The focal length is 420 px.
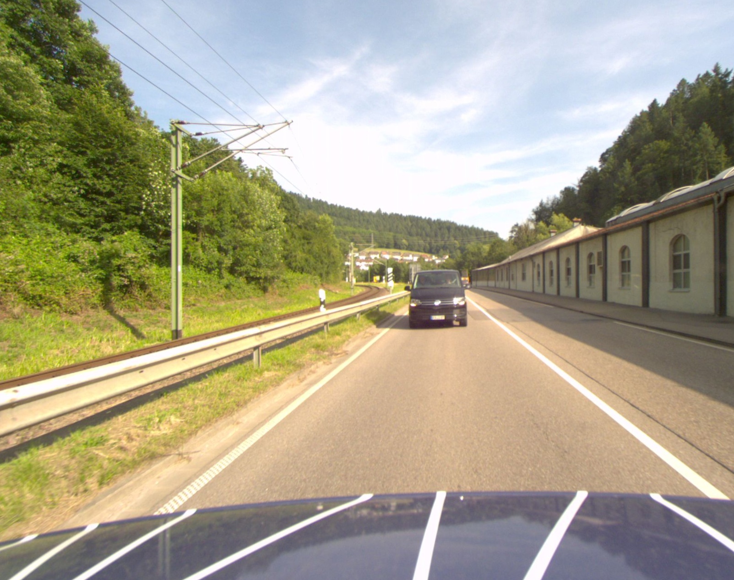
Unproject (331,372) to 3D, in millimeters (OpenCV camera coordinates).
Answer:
(-566, 1568, 8201)

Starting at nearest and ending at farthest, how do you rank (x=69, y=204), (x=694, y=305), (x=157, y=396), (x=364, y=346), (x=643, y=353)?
(x=157, y=396) < (x=643, y=353) < (x=364, y=346) < (x=694, y=305) < (x=69, y=204)

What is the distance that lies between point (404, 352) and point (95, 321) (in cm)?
1520

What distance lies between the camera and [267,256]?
129 ft

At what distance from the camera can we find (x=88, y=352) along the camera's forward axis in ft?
49.3

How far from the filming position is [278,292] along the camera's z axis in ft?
131

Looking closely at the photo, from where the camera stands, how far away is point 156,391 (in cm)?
474

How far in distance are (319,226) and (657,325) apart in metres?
73.0

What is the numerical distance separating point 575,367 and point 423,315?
626 cm

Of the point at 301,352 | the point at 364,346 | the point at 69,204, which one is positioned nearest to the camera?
the point at 301,352

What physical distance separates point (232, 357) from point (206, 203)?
94.0ft

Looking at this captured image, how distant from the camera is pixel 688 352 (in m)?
7.55

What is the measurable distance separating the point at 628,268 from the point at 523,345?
13.3 m

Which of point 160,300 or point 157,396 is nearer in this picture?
point 157,396

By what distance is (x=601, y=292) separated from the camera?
2227cm

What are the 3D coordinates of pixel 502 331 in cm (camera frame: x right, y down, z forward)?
(435, 130, 1256)

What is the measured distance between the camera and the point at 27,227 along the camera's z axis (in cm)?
2420

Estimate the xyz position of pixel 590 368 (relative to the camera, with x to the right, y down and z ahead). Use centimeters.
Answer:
(407, 142, 691)

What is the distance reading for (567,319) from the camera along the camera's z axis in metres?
14.8

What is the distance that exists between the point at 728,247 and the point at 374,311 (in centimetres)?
1361

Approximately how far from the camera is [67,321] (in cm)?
1881

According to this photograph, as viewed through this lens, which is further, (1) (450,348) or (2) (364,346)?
(2) (364,346)

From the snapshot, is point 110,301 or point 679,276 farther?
point 110,301
